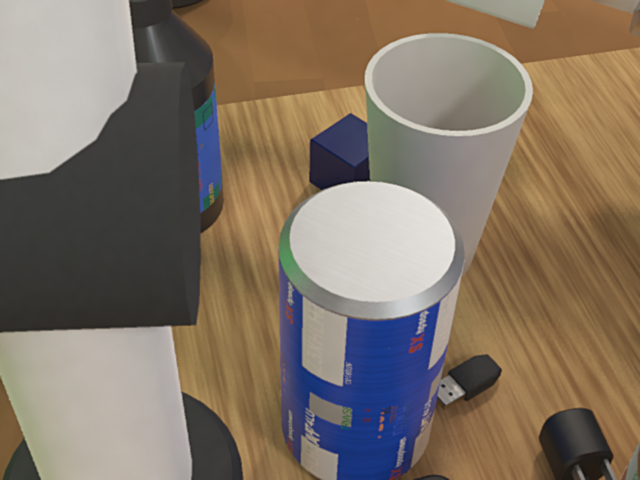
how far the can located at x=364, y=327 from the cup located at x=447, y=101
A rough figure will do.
18 centimetres.

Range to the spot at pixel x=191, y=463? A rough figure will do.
36 centimetres.

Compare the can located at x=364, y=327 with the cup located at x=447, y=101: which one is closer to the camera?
The can.

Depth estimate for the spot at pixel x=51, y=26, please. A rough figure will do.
20 centimetres.

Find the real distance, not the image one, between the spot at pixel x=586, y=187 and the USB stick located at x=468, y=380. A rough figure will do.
16 centimetres.

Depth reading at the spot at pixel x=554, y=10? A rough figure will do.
65 centimetres.

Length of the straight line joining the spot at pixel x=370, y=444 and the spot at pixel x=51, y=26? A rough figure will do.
22 centimetres.

